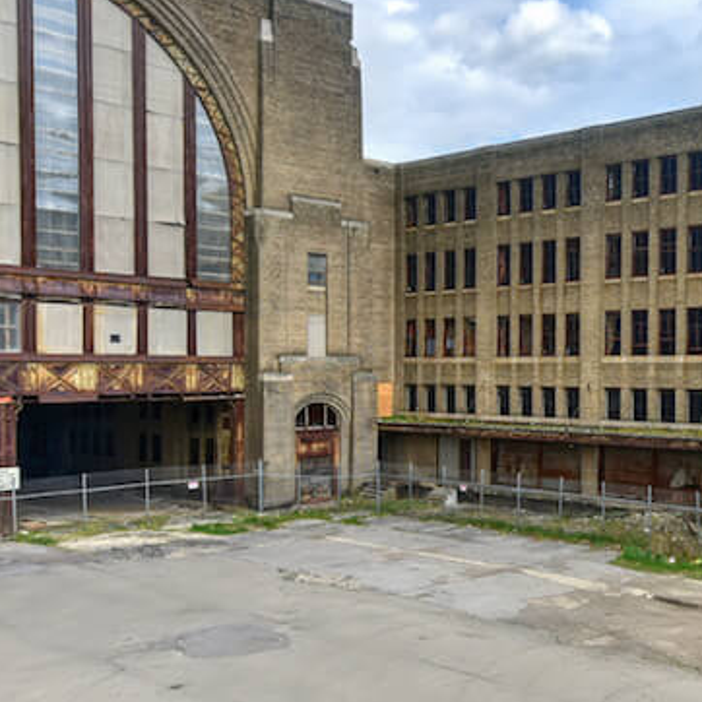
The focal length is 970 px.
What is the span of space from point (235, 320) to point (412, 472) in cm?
966

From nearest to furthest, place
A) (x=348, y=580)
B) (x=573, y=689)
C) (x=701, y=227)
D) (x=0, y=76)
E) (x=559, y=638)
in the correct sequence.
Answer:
1. (x=573, y=689)
2. (x=559, y=638)
3. (x=348, y=580)
4. (x=0, y=76)
5. (x=701, y=227)

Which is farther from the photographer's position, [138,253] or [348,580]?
[138,253]

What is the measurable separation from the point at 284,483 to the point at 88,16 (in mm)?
18898

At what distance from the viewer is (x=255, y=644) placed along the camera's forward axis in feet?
64.4

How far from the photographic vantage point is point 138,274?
34.9 meters

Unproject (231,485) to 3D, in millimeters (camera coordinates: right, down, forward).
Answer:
(-4717, 5266, 38709)

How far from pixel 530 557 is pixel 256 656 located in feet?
42.5

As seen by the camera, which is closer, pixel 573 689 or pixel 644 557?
pixel 573 689

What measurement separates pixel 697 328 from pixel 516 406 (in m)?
8.96

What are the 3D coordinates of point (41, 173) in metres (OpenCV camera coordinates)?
(-10.42, -6.00, 32.36)

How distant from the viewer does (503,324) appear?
143 ft

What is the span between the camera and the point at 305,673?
1776 cm

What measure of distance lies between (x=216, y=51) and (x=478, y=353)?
1785 cm

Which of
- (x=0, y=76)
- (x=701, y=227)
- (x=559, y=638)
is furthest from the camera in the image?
(x=701, y=227)

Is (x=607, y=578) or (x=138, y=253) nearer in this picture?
(x=607, y=578)

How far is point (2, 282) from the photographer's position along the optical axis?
31559 mm

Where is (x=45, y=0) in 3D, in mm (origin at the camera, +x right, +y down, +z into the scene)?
(-10364, -11895, 32291)

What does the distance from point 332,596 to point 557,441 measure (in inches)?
729

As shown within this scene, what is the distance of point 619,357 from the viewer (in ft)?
130

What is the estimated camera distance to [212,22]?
119 ft

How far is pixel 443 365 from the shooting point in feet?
151

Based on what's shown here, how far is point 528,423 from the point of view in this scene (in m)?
42.3
